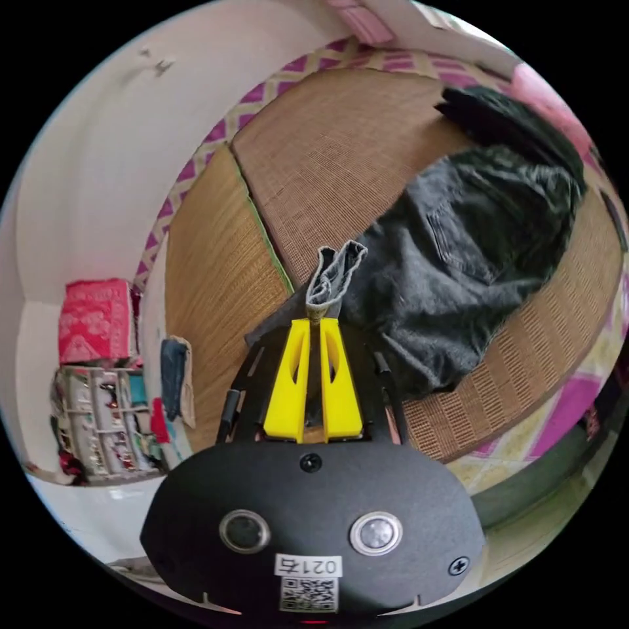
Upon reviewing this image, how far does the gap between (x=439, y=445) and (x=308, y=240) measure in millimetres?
471

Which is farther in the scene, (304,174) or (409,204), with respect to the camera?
(304,174)

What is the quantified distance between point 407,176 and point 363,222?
14.3cm

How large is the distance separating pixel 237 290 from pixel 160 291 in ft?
3.619

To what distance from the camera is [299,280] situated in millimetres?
391

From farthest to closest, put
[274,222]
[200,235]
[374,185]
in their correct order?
[200,235]
[274,222]
[374,185]

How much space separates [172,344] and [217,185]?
831 millimetres

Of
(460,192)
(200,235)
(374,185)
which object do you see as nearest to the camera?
(460,192)

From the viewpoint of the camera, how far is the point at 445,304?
223 mm

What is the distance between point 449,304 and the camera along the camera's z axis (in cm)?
22.2

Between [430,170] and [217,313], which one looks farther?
[217,313]

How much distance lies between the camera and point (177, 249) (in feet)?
3.074

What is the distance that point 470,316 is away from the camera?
212 mm

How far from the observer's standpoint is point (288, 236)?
42.4cm

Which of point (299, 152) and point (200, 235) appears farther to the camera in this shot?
point (200, 235)

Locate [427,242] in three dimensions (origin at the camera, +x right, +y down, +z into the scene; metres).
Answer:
(0.171, -0.119, 0.247)

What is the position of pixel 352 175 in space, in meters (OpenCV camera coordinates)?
(0.080, -0.332, 0.351)

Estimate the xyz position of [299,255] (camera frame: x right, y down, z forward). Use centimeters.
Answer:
(-4.3, -14.0, 40.0)

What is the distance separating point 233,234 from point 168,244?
1.083m

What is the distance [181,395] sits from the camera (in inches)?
24.95

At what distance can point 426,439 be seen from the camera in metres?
0.235

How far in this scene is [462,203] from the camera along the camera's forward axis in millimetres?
207

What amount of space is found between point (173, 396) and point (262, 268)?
0.700 meters
